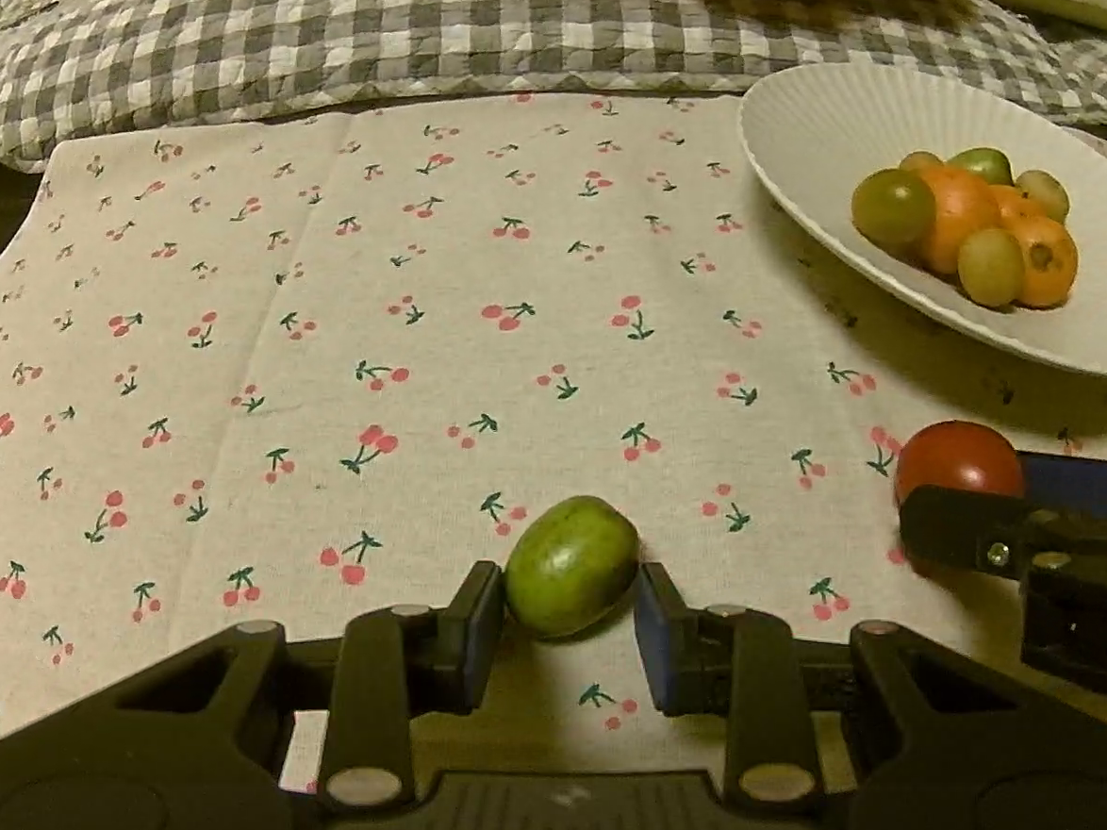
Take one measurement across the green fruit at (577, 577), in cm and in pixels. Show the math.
Real size ≈ 2.7 cm
Edges: (539, 516), (605, 621)
Size in pixels = √((605 - 539)² + (621 - 516)²) = 124 px
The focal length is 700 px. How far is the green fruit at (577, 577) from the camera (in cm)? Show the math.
Distance from the camera = focal length × real size / size in pixels = 700 × 2.7 / 124 = 15.2 cm
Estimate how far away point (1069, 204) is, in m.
0.242
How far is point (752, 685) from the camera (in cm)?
8.2
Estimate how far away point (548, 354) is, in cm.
21.8
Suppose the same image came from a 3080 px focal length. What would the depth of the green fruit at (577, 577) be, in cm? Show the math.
Distance from the camera = focal length × real size / size in pixels = 3080 × 2.7 / 124 = 67.1 cm
